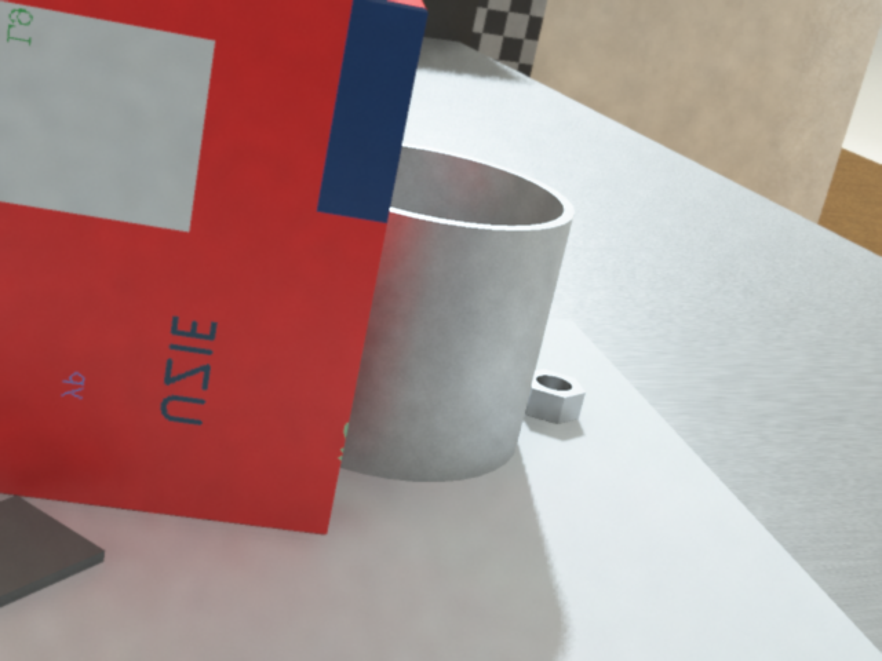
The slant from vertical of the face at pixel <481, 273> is 0 deg.
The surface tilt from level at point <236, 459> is 90 deg.
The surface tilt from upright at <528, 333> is 0 deg.
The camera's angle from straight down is 70 deg.
